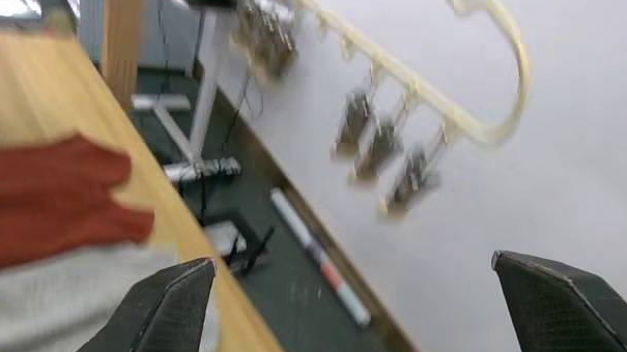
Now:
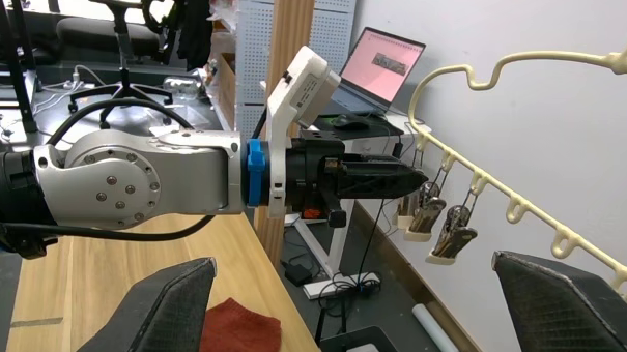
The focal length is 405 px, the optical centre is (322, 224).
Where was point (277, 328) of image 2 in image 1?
[126, 157]
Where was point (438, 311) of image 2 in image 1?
[295, 197]
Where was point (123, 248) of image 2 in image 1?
out of view
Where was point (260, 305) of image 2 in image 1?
[110, 141]
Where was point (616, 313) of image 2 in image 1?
on the gripper
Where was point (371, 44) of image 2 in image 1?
out of view
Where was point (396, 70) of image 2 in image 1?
out of view
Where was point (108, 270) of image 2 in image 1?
out of view
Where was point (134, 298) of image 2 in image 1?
on the gripper
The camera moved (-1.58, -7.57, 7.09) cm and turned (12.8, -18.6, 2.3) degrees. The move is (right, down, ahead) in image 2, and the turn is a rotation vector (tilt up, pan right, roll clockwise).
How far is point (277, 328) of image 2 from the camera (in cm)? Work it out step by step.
Same point in image 1: (126, 157)
Lens distortion: small
With the camera's turn undone = (126, 157) rotated by (-12.8, 18.6, -2.3) degrees = (272, 255)
Shift in y = 255 - 328 = -73 px
Pixels from centre = 255 - 224 = 31 px
Depth = (focal length * move down - pixels from centre * move ahead) / shift = (405 * (-7.57) - 31 * 7.09) / (-73) = (-3065.85 - 219.79) / (-73) = -3285.64 / (-73) = 45.0 cm
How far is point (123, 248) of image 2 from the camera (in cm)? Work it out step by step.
Same point in image 1: out of view, so can't triangulate
Estimated depth: about 53.5 cm
